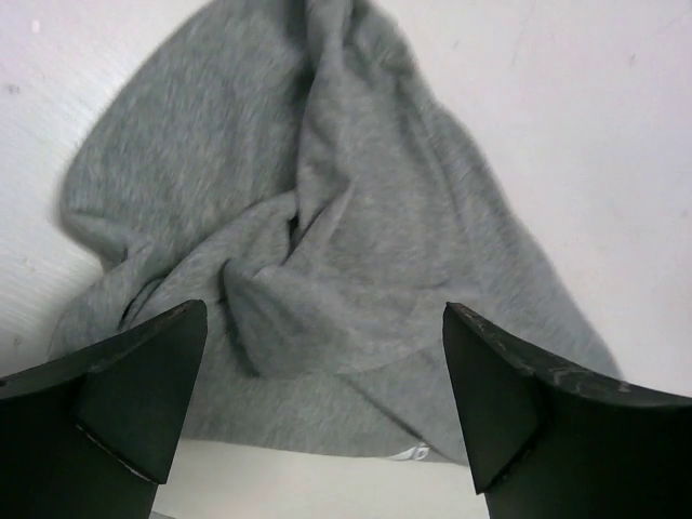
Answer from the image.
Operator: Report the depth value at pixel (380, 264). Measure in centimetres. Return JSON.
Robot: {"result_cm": 27.4}
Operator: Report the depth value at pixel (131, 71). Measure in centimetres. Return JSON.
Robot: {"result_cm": 19.7}
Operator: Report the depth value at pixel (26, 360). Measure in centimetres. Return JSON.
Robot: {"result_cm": 18.0}
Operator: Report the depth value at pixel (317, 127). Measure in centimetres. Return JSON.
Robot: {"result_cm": 24.2}
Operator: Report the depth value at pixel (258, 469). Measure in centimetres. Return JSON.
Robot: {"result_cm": 23.7}
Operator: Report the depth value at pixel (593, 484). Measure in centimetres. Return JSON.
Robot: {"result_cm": 6.4}
